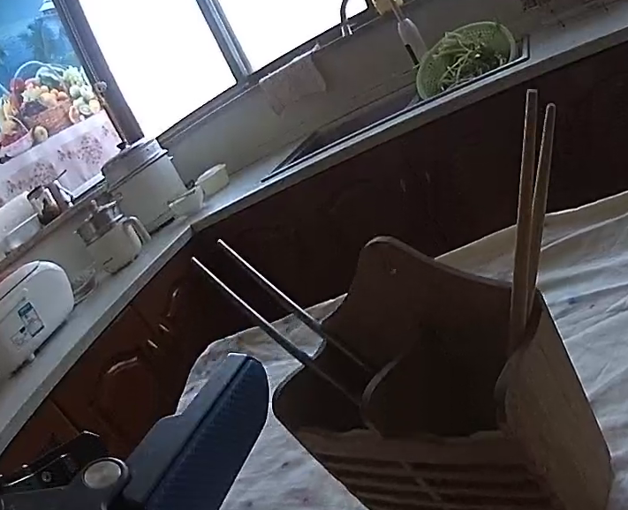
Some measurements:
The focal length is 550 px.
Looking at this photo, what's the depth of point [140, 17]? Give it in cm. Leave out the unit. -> 221.8
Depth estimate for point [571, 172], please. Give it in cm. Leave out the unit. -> 117.1
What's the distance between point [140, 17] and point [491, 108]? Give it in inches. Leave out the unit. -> 69.5
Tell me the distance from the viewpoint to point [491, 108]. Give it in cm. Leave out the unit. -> 116.6
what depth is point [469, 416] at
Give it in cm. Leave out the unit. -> 27.1
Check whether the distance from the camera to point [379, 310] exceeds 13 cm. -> Yes
